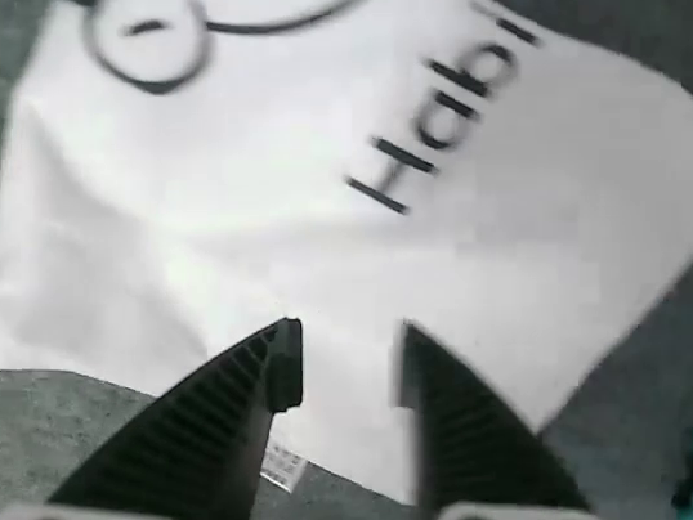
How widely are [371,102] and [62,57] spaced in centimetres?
8.3

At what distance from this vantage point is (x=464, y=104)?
15.6 centimetres

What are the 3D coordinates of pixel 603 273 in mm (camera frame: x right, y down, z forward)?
(79, 4, 181)

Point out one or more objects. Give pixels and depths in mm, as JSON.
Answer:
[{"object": "white shirt", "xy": [305, 191], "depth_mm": 170}]

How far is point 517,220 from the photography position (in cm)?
17.2

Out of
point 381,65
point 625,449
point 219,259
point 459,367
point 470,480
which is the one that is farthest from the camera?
point 625,449

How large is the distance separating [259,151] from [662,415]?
0.552 feet

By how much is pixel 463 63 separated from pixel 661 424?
151 mm

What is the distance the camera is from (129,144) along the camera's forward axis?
165mm

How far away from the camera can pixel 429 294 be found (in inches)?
7.35

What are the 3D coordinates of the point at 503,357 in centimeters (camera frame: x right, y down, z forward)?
(5.3, 3.3, 19.8)

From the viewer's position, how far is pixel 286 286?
18.7 cm

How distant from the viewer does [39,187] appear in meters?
0.173

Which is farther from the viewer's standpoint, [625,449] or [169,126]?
[625,449]

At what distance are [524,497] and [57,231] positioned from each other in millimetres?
156

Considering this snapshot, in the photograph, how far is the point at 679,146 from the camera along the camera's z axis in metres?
0.160

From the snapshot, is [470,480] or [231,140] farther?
[231,140]

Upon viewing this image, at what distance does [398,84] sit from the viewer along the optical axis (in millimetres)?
154
